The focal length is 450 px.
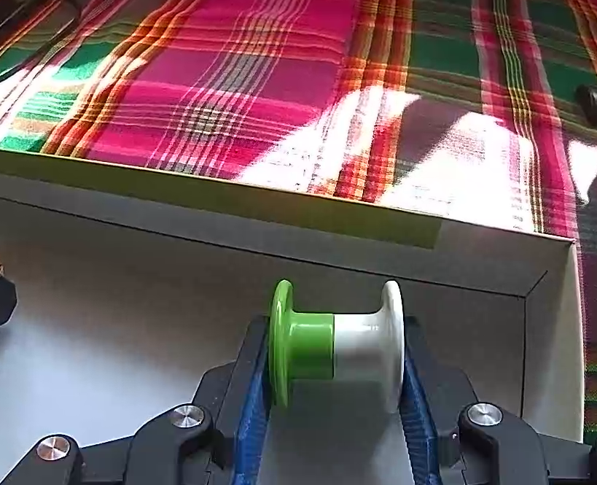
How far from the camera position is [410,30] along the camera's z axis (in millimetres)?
222

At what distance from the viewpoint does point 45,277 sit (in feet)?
0.486

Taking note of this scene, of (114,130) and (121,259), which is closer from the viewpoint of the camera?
(121,259)

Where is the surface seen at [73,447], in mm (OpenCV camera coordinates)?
(-41, 37, 68)

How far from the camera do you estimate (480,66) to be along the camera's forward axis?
20.3cm

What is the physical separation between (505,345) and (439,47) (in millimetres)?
161

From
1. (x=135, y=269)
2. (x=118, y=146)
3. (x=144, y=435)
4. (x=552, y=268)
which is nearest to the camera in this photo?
(x=144, y=435)

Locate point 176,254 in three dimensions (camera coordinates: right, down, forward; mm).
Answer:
(-42, 4, 150)

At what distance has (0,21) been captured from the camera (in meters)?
0.254

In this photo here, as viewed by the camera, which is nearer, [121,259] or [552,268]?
[552,268]

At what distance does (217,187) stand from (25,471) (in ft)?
0.287

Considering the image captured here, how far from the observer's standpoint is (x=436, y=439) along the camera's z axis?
0.228 feet

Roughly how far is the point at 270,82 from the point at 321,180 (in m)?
0.066

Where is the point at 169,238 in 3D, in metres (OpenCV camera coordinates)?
(-0.045, -0.001, 0.153)

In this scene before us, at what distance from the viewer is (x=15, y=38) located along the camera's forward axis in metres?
0.257

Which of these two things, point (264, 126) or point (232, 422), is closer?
point (232, 422)

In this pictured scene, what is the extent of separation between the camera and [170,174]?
0.124m

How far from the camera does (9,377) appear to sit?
0.422ft

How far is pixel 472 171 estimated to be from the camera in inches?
6.46

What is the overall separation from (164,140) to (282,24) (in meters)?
0.101

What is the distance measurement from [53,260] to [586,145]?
0.755 feet

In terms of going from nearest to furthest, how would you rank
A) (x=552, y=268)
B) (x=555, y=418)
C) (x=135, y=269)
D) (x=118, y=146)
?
(x=555, y=418) → (x=552, y=268) → (x=135, y=269) → (x=118, y=146)

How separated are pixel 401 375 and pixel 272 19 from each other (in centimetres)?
21.0
